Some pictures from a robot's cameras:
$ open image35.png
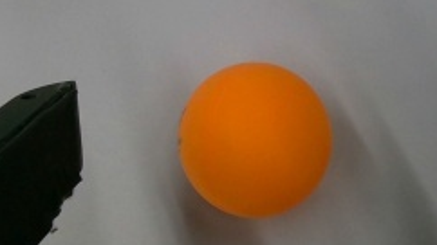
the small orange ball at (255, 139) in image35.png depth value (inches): 3.6
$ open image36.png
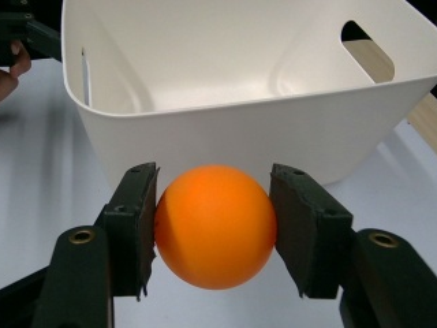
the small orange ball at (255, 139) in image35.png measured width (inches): 1.5
